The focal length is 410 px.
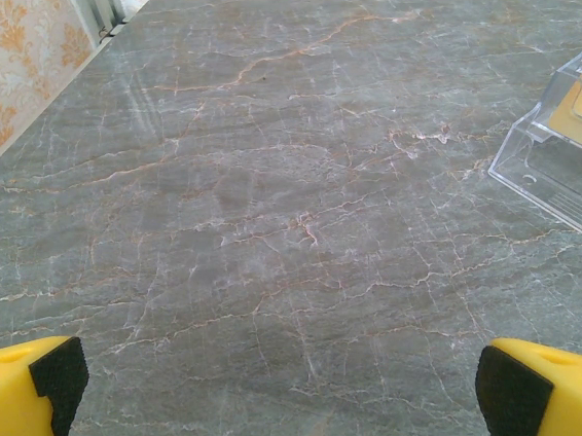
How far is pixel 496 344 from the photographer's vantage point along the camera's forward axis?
0.090 meters

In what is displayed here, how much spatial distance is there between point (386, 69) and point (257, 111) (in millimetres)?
107

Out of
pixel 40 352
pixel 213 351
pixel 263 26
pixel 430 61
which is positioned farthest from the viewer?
pixel 263 26

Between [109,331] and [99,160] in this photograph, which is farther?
[99,160]

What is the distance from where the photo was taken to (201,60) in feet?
1.112

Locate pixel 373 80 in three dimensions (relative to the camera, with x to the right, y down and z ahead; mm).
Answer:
(62, -103, 301)

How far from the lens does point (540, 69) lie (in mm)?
297

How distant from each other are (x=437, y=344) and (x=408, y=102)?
0.568 ft

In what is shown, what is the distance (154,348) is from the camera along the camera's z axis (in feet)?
0.590

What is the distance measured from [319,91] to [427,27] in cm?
13.1

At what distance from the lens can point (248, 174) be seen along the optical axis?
0.246m

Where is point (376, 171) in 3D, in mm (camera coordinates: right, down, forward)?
(51, -28, 241)

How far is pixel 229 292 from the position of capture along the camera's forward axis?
0.642 feet

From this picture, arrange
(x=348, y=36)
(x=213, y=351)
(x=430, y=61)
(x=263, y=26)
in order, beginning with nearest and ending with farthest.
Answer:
(x=213, y=351) → (x=430, y=61) → (x=348, y=36) → (x=263, y=26)

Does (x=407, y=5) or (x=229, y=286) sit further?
(x=407, y=5)

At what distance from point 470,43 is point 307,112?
0.155 meters

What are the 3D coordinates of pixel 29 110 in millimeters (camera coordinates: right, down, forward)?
(-249, -102, 371)

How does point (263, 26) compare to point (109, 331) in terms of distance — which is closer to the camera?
point (109, 331)

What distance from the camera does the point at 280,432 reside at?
156 mm

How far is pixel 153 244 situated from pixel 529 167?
214 mm

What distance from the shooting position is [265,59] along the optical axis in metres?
0.332

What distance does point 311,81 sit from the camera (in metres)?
0.306

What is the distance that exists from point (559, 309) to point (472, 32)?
252 millimetres
